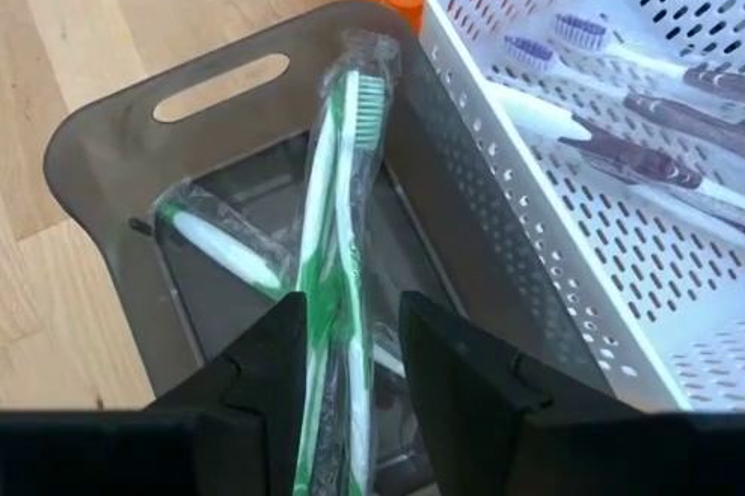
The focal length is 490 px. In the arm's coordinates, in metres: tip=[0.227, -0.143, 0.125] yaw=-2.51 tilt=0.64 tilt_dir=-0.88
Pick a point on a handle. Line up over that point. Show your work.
Handle: at (332, 329)
Where the gripper would land: (340, 336)
Gap right in the picture ≈ -0.003 m
Gap up in the picture ≈ 0.002 m
Picture right, in the arm's axes = (cos(yaw), sin(yaw)) = (cos(-2.51), sin(-2.51)) = (-0.807, -0.590)
Picture up, in the arm's axes = (-sin(yaw), cos(yaw)) = (0.590, -0.807)
Move = gap right · picture right + gap up · picture up = -0.003 · (-0.807, -0.590) + 0.002 · (0.590, -0.807) = (0.004, 0.000) m
Target = tip + move = (0.227, -0.143) + (0.004, 0.000) = (0.231, -0.143) m
Distance to move = √(0.004² + 0.000²) = 0.004 m
Already lined up (within 0.02 m)? 0.004 < 0.02, so yes
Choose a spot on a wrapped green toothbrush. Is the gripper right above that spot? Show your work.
Wrapped green toothbrush: at (338, 211)
Where the gripper would land: (340, 336)
Gap right in the picture ≈ 0.000 m
Gap up in the picture ≈ 0.049 m
Picture right, in the arm's axes = (cos(yaw), sin(yaw)) = (cos(-2.51), sin(-2.51)) = (-0.807, -0.590)
Picture up, in the arm's axes = (-sin(yaw), cos(yaw)) = (0.590, -0.807)
Move = gap right · picture right + gap up · picture up = 0.000 · (-0.807, -0.590) + 0.049 · (0.590, -0.807) = (0.029, -0.040) m
Target = tip + move = (0.227, -0.143) + (0.029, -0.040) = (0.256, -0.183) m
Distance to move = √(0.029² + (-0.040)²) = 0.049 m
Lined up (within 0.02 m)? 0.049 ≥ 0.02, so no
